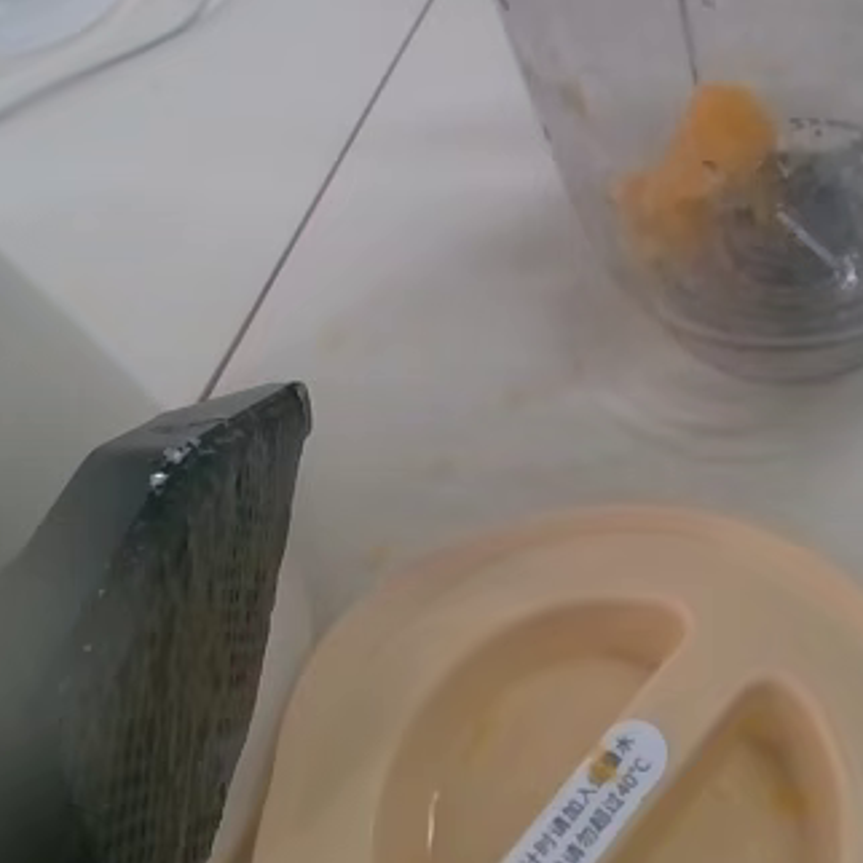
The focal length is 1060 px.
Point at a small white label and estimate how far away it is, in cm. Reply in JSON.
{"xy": [582, 821], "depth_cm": 17.2}
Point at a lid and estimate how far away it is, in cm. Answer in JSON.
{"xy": [612, 741], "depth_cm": 18.0}
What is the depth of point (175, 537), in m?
0.068
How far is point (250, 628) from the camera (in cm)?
8.3
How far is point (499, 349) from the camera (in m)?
0.285
